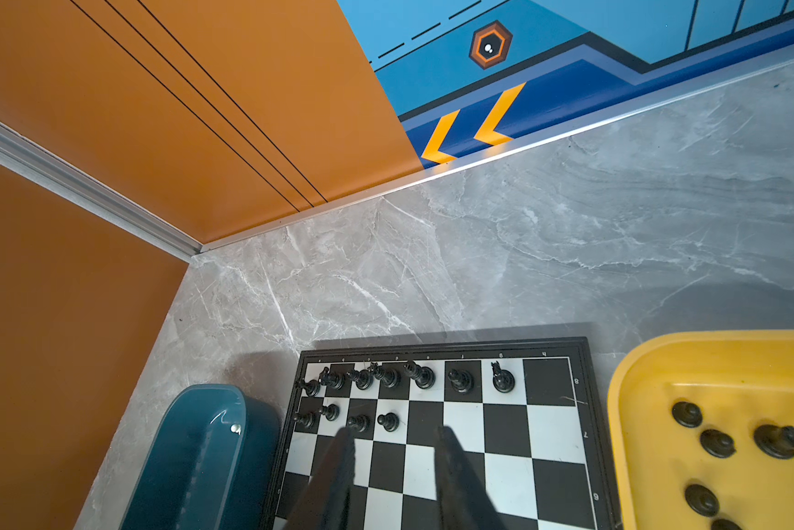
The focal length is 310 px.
Say whether the yellow tray near (757, 378) is less than 41 centimeters from the pincer tips. True or false? true
Compute the left/right, up/down and forward/back components of the move to the dark teal plastic tray near (199, 493), in the hand frame. Use a full sentence. In gripper coordinates, the offset from the fingertips to the dark teal plastic tray near (199, 493) is 24.4 centimeters left, 33.4 centimeters down and 17.1 centimeters forward.
The board near (530, 433), left of the hand or right of it? Use a full sentence. For alignment with the board near (530, 433), the direction of travel is right.
Determine the axial distance between the fingertips and the board near (530, 433). Use a full sentence. The board near (530, 433) lies ahead of the gripper tips, along the gripper axis, by 9.8 centimeters.
